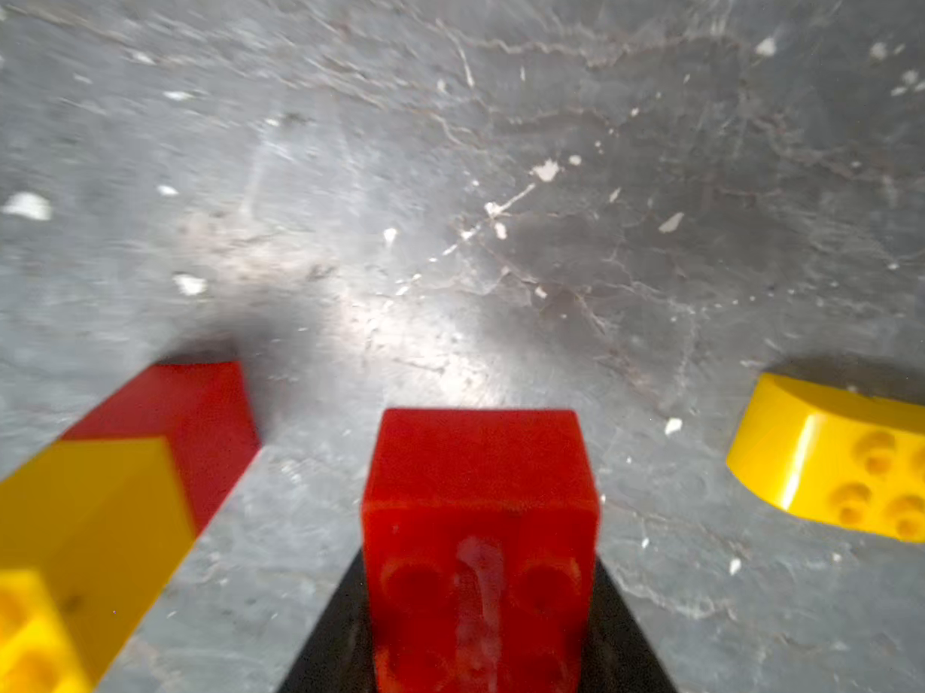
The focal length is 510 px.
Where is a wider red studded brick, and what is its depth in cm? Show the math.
Pixel: (481, 500)
Edge pixels: (366, 568), (593, 568)
Span in pixels = 593 - 366 = 227 px
Actual span: about 3.1 cm
Depth = focal length * actual span / span in pixels = 510 * 3.1 / 227 = 7.0 cm
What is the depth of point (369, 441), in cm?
16.9
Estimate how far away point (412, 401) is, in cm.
16.3
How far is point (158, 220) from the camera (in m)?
0.149
